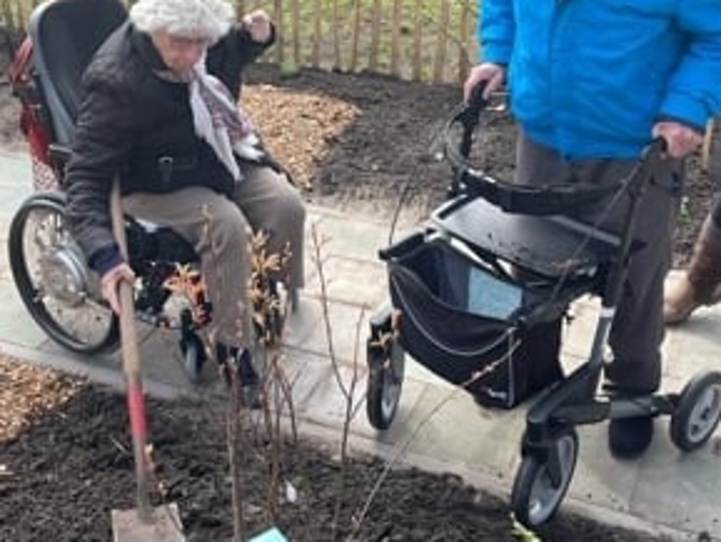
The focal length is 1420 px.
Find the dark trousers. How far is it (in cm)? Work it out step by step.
Location: (642, 261)
Edges: (595, 158), (657, 388)
Apparent span = √((657 − 595)² + (388 − 158)²) = 238 px
True span ≈ 62.7 cm
Depth = focal length × true span ÷ apparent span = 1420 × 62.7 ÷ 238 = 374.1 cm
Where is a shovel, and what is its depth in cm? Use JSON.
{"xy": [143, 525], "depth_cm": 335.2}
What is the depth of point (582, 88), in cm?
371.6
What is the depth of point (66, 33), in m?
4.35
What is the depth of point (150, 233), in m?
3.97
